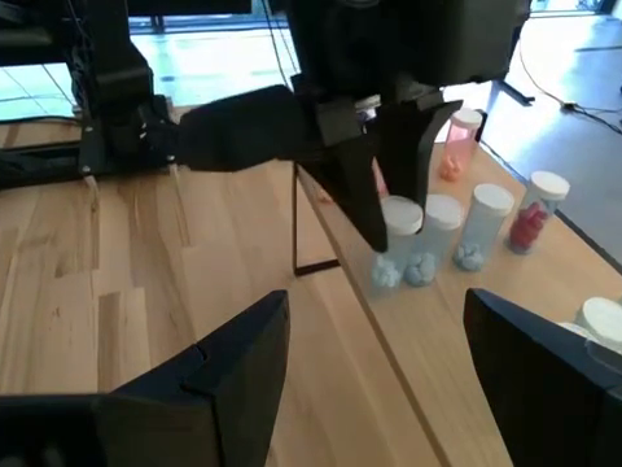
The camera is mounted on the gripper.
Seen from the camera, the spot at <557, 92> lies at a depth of 290.8cm.
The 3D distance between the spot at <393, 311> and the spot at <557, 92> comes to 334.1cm.
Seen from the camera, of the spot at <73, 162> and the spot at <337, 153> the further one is the spot at <73, 162>.
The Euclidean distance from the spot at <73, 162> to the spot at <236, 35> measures 304.4cm.
